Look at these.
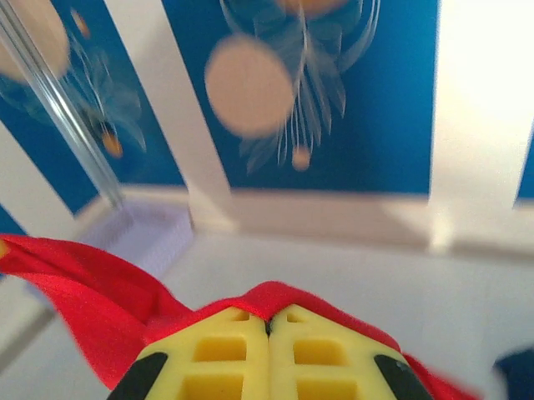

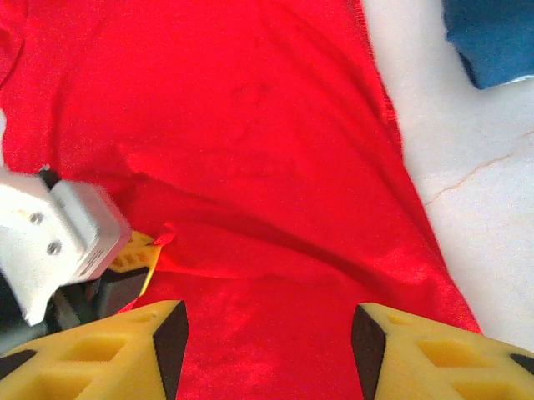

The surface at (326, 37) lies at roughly 10.0 inches from the camera.
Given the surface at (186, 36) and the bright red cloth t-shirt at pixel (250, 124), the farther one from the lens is the surface at (186, 36).
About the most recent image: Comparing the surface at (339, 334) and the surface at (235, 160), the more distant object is the surface at (235, 160).
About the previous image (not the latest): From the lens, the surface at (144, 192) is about 35.4 inches away.
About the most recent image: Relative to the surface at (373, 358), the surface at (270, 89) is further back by 7.6 inches.
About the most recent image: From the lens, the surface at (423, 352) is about 2.8 inches away.
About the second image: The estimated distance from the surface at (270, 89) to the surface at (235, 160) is 2.6 inches.
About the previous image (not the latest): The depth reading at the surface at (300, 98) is 21.9 inches.
